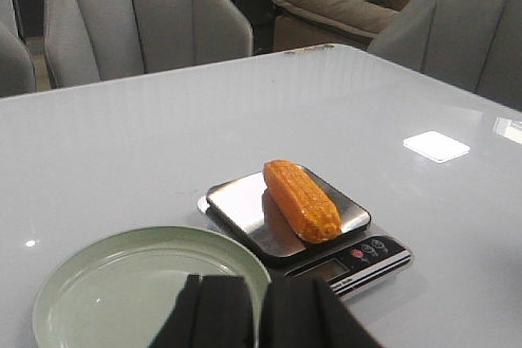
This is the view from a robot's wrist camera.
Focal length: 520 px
Estimate the distance that separates the pale green plate located at (105, 304) and the scale located at (362, 256). Roughly is fine.
Answer:
24 cm
6 cm of clearance, enough for the orange-yellow corn cob? Reply YES or NO.
Answer:
YES
